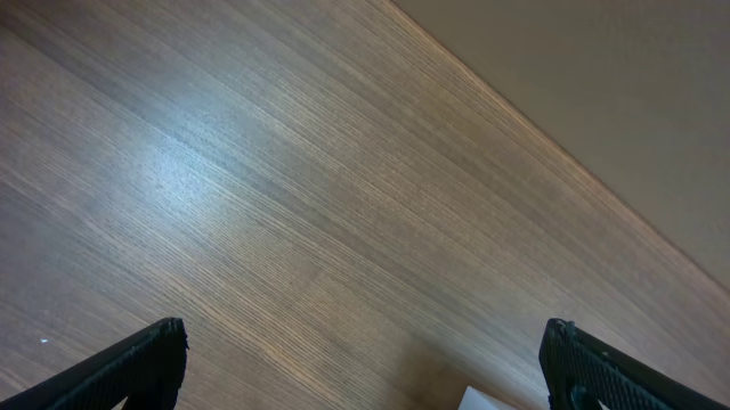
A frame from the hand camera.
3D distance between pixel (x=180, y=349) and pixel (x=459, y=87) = 40.6cm
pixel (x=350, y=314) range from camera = 37.4cm
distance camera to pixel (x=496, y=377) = 39.8cm
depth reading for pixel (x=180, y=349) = 9.3cm
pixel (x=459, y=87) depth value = 42.5cm
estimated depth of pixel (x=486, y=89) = 43.2cm
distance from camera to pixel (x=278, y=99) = 38.2cm
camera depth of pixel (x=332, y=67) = 39.8cm
